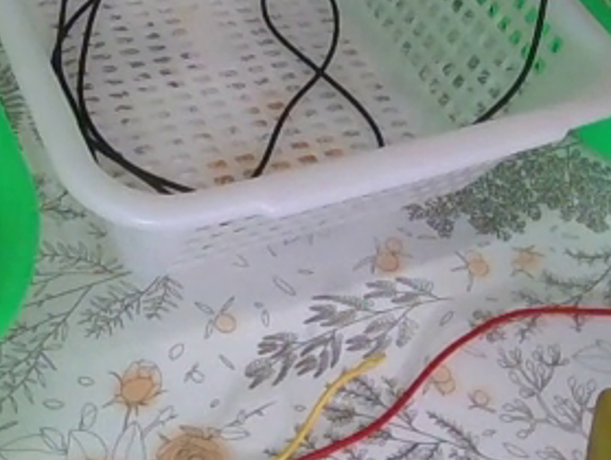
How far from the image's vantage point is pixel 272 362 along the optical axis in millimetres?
377

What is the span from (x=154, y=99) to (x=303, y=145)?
8.1 centimetres

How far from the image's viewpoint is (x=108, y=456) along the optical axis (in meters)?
0.34

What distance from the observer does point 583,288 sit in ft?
1.46

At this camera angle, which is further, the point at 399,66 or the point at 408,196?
the point at 399,66

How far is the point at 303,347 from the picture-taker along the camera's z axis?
0.39 m

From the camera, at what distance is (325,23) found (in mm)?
506

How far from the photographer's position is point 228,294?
391mm

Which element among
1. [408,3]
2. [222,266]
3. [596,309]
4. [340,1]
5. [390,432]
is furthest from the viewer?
[340,1]

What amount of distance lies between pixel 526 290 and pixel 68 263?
0.22 metres

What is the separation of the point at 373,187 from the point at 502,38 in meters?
0.17

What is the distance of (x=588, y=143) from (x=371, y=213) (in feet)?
0.51

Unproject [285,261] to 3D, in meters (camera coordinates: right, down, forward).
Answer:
(-0.010, 0.014, 0.409)

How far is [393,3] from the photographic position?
493mm

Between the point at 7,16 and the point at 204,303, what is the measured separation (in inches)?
5.93

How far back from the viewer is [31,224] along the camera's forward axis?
274mm

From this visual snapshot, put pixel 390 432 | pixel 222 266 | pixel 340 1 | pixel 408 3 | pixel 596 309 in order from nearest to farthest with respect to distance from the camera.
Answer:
pixel 390 432
pixel 222 266
pixel 596 309
pixel 408 3
pixel 340 1

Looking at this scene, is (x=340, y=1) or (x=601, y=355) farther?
(x=340, y=1)

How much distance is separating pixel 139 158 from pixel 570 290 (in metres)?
0.23

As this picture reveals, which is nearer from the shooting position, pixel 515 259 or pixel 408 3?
pixel 515 259

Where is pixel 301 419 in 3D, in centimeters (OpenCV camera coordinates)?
(-0.2, 7.8, 36.6)

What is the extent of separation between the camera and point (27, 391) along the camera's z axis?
0.34 m

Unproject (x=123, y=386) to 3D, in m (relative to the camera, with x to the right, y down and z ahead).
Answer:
(-0.074, 0.063, 0.354)
